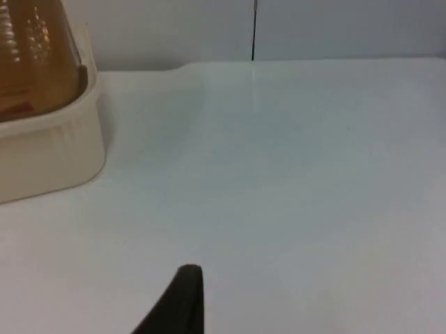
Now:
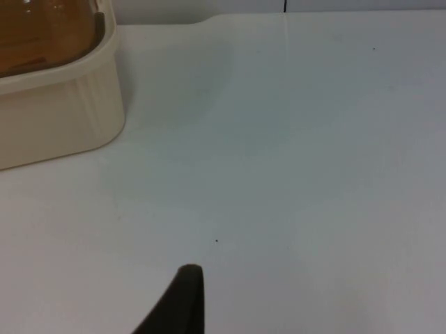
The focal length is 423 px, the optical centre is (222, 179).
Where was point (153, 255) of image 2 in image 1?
[130, 284]
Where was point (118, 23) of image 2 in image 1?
[99, 68]
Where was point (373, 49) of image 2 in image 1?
[332, 93]
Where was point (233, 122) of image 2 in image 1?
[204, 161]
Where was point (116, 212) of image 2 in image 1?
[96, 245]
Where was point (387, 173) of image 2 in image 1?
[342, 206]
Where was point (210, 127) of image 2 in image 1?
[184, 165]
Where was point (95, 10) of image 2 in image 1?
[79, 63]
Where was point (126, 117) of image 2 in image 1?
[106, 156]
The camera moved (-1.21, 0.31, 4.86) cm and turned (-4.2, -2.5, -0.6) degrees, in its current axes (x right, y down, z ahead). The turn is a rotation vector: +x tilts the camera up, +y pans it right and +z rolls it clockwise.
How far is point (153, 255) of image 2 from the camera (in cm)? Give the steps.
Same point in image 1: (130, 284)
Lens distortion: small
With the camera's turn undone = (130, 284) rotated by (4.2, 2.5, 0.6) degrees = (149, 250)
Shift in y = 250 - 255 = -5 px, too small to triangulate
Estimated depth ≈ 41.5 cm
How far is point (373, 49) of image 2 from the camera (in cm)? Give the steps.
Same point in image 1: (332, 93)
Lens distortion: small
With the camera's turn undone = (332, 93) rotated by (4.2, 2.5, 0.6) degrees = (355, 60)
Shift in x = 355 - 373 = -18 px
Pixels from centre = 355 - 222 = 133 px
Depth = (focal length · move right - pixels from centre · move ahead) / shift = (423 · (-1.21) - 133 · 4.86) / (-18) = (-511.83 - 646.38) / (-18) = -1158.21 / (-18) = 64.3 cm
